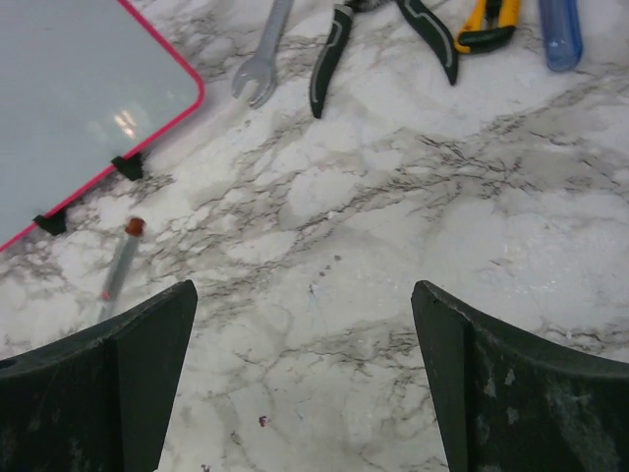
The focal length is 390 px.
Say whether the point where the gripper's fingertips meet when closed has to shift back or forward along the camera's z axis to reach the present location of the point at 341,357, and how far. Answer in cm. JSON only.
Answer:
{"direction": "forward", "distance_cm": 16.0}

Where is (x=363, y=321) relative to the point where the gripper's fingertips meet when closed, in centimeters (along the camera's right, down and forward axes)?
(4.2, 4.5, 15.6)

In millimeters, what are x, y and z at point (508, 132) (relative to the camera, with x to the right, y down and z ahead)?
(138, -77, 277)

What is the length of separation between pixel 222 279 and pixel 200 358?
0.078 m

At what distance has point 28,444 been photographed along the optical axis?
66 millimetres

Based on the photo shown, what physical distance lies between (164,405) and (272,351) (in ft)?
0.725

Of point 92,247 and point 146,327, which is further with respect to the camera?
point 92,247

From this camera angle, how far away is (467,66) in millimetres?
295

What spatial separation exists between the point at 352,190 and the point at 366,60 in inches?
4.56

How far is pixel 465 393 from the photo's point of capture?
0.311 feet

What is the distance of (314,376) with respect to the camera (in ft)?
1.037

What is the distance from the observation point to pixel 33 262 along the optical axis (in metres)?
0.505

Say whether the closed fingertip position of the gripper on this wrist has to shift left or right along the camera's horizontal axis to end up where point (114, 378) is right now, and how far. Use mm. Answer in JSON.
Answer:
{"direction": "left", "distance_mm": 43}

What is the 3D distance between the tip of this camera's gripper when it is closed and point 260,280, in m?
0.207

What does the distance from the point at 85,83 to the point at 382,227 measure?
0.990 ft

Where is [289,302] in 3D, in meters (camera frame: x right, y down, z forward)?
(-0.024, 0.055, 0.335)

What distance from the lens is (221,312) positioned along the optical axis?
14.34 inches

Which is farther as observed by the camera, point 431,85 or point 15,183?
point 15,183

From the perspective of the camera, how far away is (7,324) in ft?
1.679

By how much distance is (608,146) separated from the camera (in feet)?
0.818

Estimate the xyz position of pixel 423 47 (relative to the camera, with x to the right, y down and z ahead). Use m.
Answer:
(0.086, -0.156, 0.313)

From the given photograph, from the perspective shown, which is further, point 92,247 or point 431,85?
point 92,247

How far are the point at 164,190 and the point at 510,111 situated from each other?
339 millimetres

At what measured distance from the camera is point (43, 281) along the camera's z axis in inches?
19.29

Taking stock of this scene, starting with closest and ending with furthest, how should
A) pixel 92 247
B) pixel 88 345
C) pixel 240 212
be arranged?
pixel 88 345, pixel 240 212, pixel 92 247

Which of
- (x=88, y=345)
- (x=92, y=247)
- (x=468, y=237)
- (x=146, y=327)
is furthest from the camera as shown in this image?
(x=92, y=247)

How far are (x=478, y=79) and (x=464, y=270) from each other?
14.6 cm
